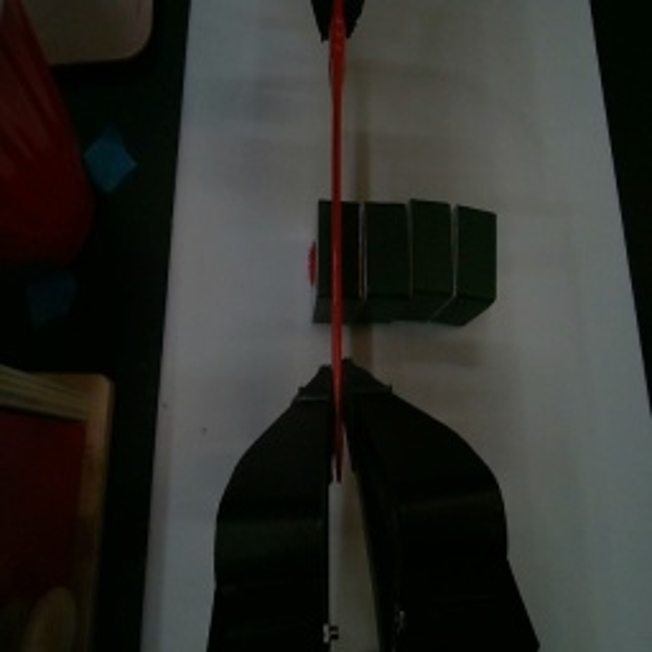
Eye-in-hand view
* **spatial distance pixel <360, 159> to pixel <245, 429> (mm):** 133
* **pixel <311, 136> / pixel <518, 87> distance (mm):** 135
* **distance camera to pixel <357, 434> (mm):** 110
* **real distance pixel <189, 434> to pixel <357, 434> (mm):** 124
* **viewer distance to pixel <518, 87> (mm):** 247
* **camera range to pixel <189, 434> (mm):** 203
* **pixel <245, 429> distance from lens (mm):** 206
